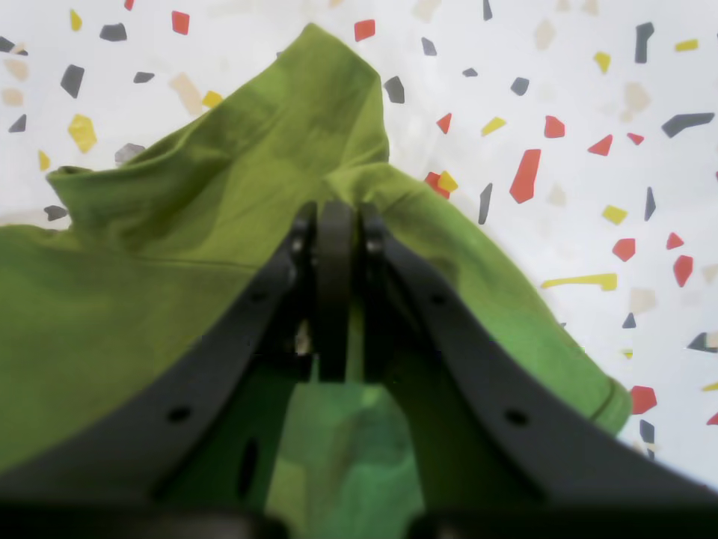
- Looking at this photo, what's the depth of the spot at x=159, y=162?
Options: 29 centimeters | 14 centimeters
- 14 centimeters
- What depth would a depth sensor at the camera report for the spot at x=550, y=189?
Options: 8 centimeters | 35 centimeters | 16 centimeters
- 16 centimeters
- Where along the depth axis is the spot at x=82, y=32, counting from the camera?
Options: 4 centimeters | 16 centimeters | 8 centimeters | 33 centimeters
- 16 centimeters
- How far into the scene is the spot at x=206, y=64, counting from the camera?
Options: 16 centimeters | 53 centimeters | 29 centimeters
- 16 centimeters
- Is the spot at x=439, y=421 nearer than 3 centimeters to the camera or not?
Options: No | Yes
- No
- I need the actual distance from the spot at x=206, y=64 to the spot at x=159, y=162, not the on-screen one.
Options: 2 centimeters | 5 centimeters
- 5 centimeters
